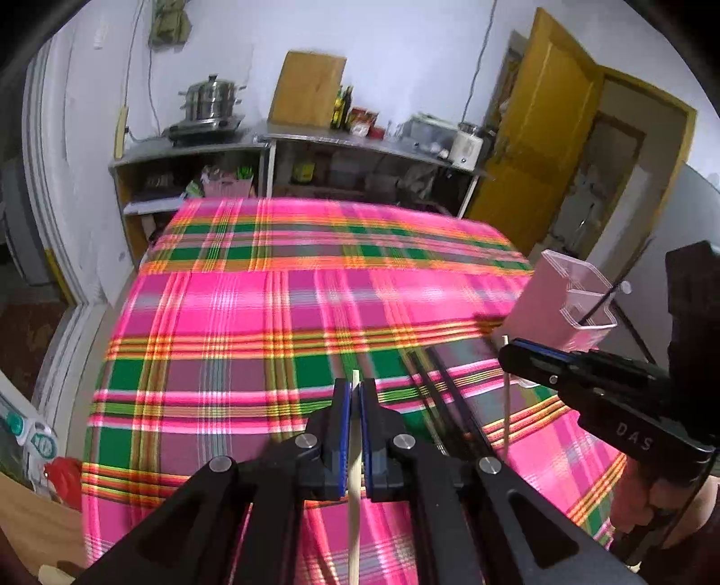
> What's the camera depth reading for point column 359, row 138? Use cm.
It's 112.8cm away.
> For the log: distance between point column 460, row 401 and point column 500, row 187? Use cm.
Estimated: 159.3cm.
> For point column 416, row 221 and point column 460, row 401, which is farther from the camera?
Point column 416, row 221 is further.
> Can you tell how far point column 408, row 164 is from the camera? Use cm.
About 141.1cm.
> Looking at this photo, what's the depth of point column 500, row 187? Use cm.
Estimated at 137.7cm.
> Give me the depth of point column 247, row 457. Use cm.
18.7cm, roughly.
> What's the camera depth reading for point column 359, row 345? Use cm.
The camera is 29.2cm from point column 359, row 345.
